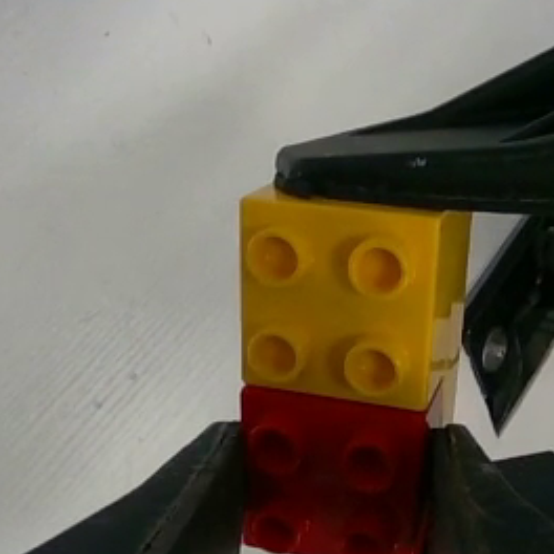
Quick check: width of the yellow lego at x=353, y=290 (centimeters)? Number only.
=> 3.7
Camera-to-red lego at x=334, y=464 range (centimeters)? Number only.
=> 13.9
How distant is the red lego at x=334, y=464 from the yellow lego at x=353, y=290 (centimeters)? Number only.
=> 3.1
